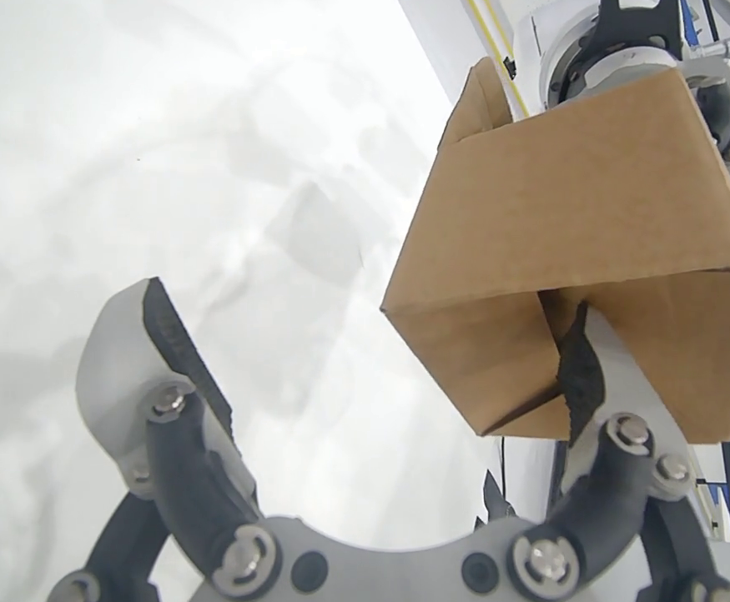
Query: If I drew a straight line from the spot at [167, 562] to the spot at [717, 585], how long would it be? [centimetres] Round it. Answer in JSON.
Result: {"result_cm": 25}
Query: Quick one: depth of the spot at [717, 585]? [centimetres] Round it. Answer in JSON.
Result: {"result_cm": 6}
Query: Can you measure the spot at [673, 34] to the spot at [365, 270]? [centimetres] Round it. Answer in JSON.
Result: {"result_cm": 27}
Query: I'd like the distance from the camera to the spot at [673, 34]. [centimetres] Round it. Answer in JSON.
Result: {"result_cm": 17}
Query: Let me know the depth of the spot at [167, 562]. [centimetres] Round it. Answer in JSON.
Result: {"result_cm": 22}
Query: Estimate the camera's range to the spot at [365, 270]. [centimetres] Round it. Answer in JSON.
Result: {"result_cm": 38}
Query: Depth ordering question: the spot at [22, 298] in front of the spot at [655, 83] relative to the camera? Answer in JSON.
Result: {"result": false}
